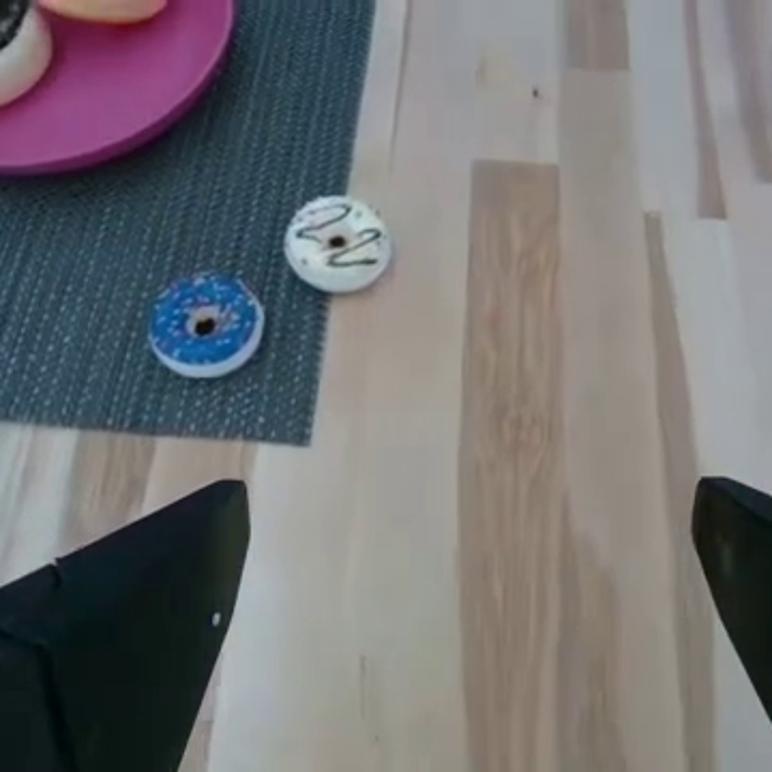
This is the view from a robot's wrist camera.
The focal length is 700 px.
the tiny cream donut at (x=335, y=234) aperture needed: 4.9 centimeters.
